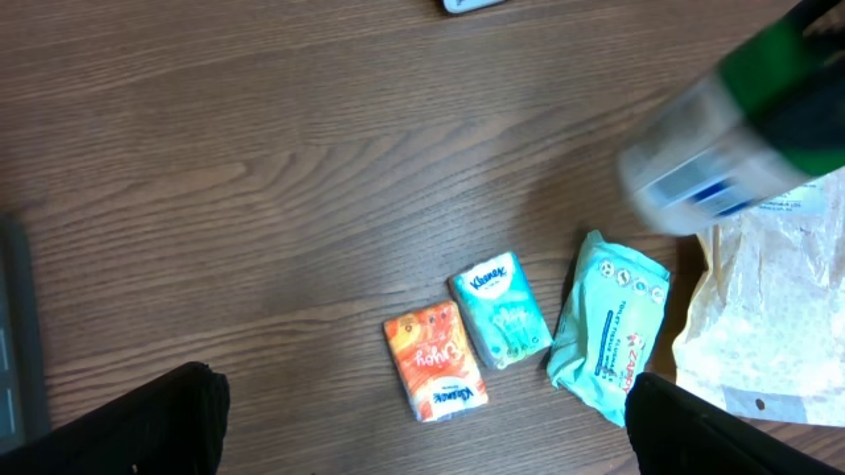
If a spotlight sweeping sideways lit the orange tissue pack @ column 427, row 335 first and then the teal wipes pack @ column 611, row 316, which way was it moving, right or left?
right

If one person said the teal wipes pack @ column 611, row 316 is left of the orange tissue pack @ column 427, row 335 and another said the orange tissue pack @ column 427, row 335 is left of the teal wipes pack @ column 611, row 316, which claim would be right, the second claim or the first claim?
the second claim

